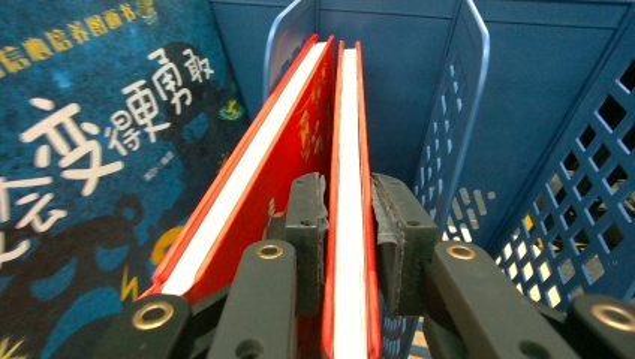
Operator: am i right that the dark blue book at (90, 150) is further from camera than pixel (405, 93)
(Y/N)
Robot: N
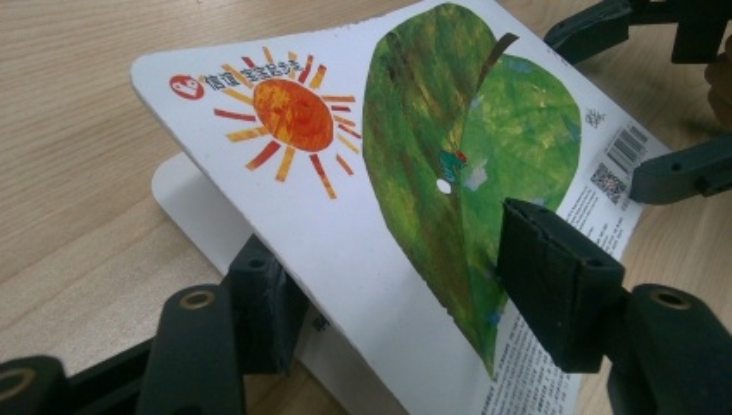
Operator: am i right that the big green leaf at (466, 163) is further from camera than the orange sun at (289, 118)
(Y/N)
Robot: Y
